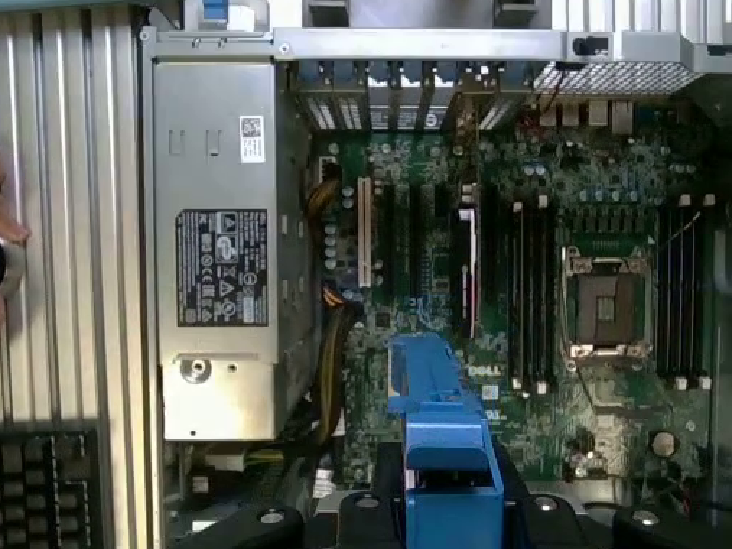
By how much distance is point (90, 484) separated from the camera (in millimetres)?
482

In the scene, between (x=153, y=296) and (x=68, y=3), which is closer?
(x=153, y=296)

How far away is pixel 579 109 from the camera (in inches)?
17.29

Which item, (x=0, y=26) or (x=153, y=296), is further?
(x=0, y=26)

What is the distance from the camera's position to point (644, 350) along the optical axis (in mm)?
455

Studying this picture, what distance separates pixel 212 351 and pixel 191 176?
0.10 m

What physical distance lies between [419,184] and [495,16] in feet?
0.49

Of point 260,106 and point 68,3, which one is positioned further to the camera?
point 68,3

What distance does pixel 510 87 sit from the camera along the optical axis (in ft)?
1.14

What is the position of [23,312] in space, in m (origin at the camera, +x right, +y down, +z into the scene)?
(-0.293, 0.033, 0.500)

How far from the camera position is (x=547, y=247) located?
0.45 metres

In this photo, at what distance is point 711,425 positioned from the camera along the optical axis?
455 millimetres

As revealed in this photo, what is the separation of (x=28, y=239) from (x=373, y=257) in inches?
11.66

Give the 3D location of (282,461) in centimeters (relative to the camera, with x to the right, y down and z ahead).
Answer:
(-5.9, 13.2, 40.1)

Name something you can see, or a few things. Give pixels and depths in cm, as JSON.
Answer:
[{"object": "motherboard", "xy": [516, 266], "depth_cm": 45.2}, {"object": "keyboard", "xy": [18, 513], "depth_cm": 46.6}]

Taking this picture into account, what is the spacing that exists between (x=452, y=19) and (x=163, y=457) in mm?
392

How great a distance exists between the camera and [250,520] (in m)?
0.10

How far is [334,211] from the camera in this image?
1.516 feet
